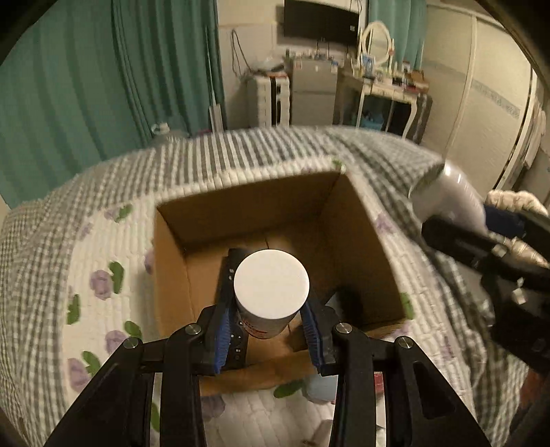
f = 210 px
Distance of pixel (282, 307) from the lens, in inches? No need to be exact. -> 3 in
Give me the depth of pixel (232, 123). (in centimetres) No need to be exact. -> 192 cm
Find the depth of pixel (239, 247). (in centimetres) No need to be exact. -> 30 cm
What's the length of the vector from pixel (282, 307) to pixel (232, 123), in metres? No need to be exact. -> 2.20 m
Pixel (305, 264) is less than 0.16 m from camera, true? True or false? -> False
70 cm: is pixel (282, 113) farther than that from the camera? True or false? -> True
